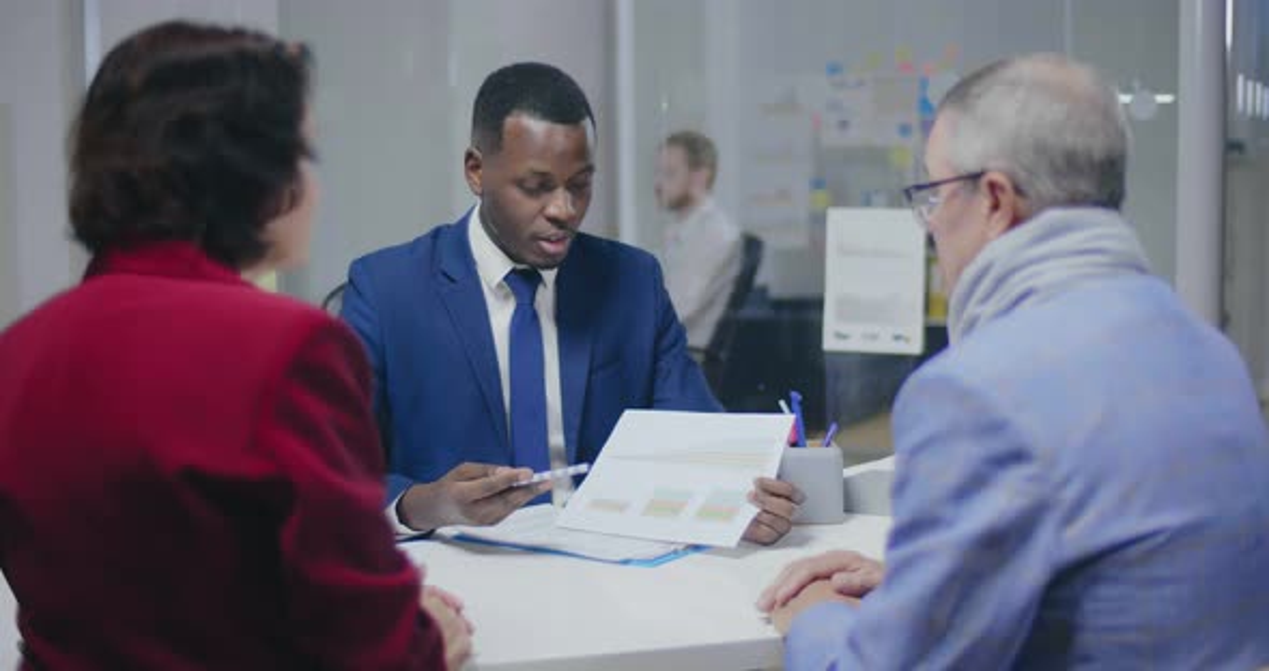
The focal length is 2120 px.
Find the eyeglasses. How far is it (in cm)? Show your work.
Position in the image: (930, 194)
Edges: (913, 209), (986, 170)
Size in the image = sqrt((986 - 913)^2 + (209 - 170)^2) = 83 px
Physical size ≈ 8.2 cm
Depth = focal length * physical size / size in the image = 2120 * 8.2 / 83 = 209.4 cm
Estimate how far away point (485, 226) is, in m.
2.721
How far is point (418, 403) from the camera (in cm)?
267.0
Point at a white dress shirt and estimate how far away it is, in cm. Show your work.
Position in the image: (500, 343)
Edges: (478, 205), (555, 502)
Size in the image = sqrt((555 - 478)^2 + (502 - 205)^2) = 307 px
Physical size ≈ 39.3 cm
Depth = focal length * physical size / size in the image = 2120 * 39.3 / 307 = 271.4 cm
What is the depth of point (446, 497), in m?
2.358
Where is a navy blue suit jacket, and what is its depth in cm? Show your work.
Position in the image: (463, 360)
Edges: (368, 351), (682, 347)
Size in the image = sqrt((682 - 368)^2 + (351 - 347)^2) = 314 px
Physical size ≈ 40.0 cm
Depth = focal length * physical size / size in the image = 2120 * 40.0 / 314 = 270.1 cm
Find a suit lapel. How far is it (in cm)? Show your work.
Position in the image: (472, 319)
Edges: (450, 231), (506, 448)
Size in the image = sqrt((506 - 450)^2 + (448 - 231)^2) = 224 px
Physical size ≈ 28.5 cm
Depth = focal length * physical size / size in the image = 2120 * 28.5 / 224 = 269.7 cm
